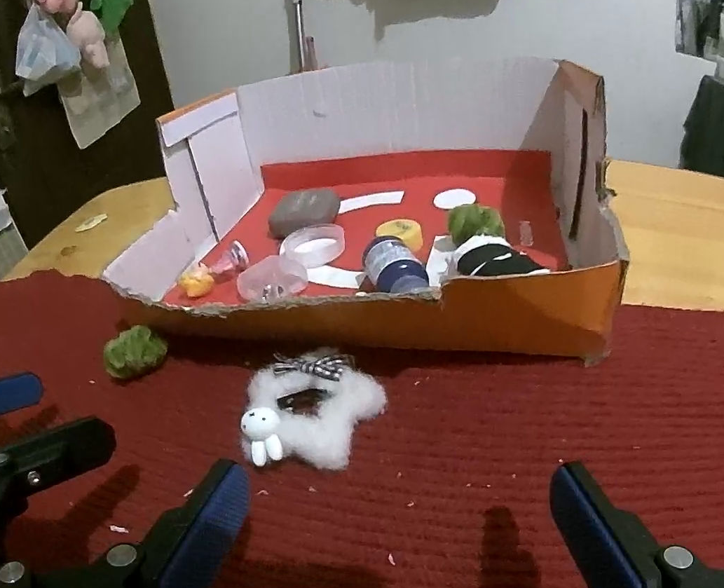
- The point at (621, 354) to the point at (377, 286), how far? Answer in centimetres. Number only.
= 12.5
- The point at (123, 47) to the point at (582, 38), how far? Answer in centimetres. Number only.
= 146.6
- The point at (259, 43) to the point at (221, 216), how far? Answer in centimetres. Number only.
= 126.5
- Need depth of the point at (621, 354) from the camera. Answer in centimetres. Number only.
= 17.8
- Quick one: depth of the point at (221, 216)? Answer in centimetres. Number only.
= 34.8
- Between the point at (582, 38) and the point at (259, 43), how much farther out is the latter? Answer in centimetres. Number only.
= 31.3
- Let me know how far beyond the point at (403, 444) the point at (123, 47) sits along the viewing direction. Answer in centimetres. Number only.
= 100.5
